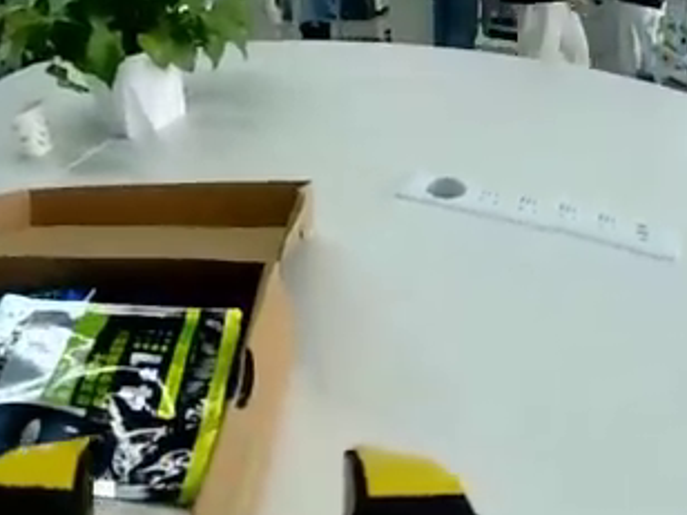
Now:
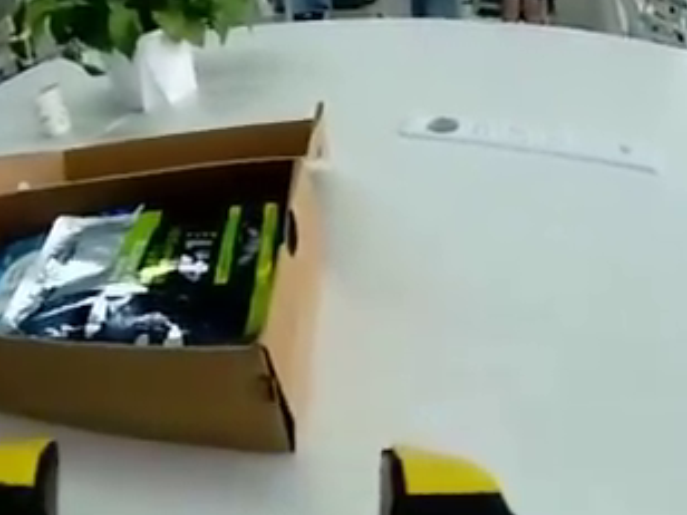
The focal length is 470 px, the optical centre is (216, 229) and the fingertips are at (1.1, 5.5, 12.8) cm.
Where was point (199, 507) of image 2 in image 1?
out of view
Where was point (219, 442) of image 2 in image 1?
out of view
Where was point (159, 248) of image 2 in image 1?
[103, 356]
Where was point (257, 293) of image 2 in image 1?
[202, 437]
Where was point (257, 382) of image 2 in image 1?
out of view
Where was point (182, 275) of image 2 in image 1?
[123, 399]
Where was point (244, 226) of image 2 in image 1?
[199, 339]
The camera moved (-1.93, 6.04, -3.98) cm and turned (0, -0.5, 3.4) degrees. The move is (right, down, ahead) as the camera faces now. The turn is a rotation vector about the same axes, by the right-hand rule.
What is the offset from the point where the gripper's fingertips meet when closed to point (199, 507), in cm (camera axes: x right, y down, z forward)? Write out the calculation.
In image 1: out of view, so can't triangulate
Depth ≈ 20.6 cm
Right of the camera ≈ -0.8 cm
Down from the camera ≈ 13.9 cm
Offset = (right, down, depth) − fingertips = (-0.8, 13.9, 20.6) − (1.1, 5.5, 12.8) = (-1.9, 8.4, 7.8) cm
Between the fingers? no
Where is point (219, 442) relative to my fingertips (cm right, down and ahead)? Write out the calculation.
In image 1: out of view, so can't triangulate
Depth ≈ 23.0 cm
Right of the camera ≈ 0.2 cm
Down from the camera ≈ 11.2 cm
Offset = (right, down, depth) − fingertips = (0.2, 11.2, 23.0) − (1.1, 5.5, 12.8) = (-0.9, 5.7, 10.2) cm
Between the fingers? no
